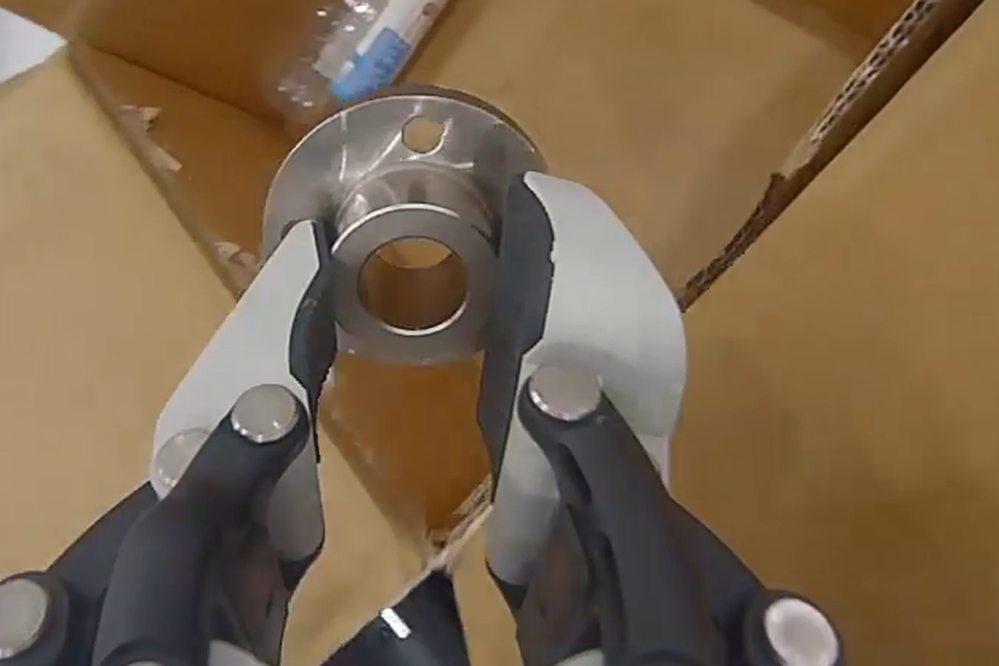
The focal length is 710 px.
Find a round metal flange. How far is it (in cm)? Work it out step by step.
Pixel: (407, 176)
Endpoints: (349, 348), (434, 89)
Apparent span = √((434 - 349)² + (348 - 89)²) = 273 px
True span ≈ 4.9 cm
Distance = focal length · true span / apparent span = 710 · 4.9 / 273 = 12.7 cm
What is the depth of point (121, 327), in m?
0.257
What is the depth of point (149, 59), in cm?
37.7
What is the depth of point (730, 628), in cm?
6.9
